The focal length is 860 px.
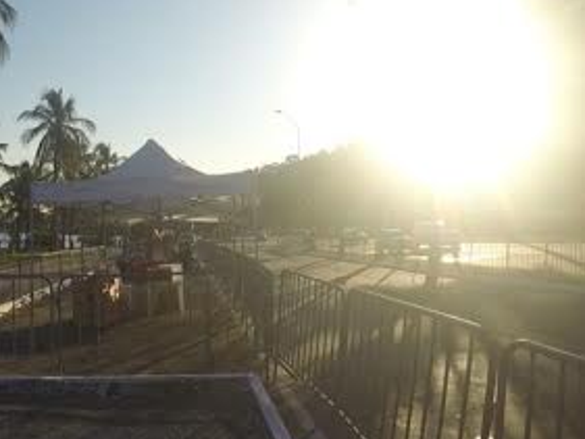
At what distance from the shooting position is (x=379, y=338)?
247 inches

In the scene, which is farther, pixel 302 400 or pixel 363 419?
pixel 302 400

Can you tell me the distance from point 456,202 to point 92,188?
222 feet

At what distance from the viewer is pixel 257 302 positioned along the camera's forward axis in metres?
11.5

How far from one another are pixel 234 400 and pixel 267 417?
0.92 metres

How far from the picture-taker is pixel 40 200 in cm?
1526

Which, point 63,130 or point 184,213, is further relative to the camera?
point 63,130

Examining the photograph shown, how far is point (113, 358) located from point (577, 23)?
6822cm

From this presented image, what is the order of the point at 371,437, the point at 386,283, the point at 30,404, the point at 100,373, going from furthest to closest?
the point at 386,283 > the point at 100,373 > the point at 30,404 > the point at 371,437

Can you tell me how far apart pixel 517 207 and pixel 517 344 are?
73.2 meters

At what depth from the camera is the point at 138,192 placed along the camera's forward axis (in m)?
15.1

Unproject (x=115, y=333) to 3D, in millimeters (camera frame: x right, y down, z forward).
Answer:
(-2649, 1717, 12868)

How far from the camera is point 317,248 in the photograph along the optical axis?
2076 inches

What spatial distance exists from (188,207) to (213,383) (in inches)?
612

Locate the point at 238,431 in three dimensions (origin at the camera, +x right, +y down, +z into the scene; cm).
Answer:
(-44, 160, 676)

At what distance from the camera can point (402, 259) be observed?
36692 millimetres

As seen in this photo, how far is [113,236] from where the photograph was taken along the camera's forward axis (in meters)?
63.5

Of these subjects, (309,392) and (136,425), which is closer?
(136,425)

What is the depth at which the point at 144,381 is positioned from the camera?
8217 mm

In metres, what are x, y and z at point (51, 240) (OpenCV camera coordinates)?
(-21.06, 1.95, 73.76)

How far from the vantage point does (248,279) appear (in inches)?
491

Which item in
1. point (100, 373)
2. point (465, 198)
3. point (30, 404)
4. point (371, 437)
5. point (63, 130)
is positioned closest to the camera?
point (371, 437)

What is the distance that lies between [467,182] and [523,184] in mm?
8819
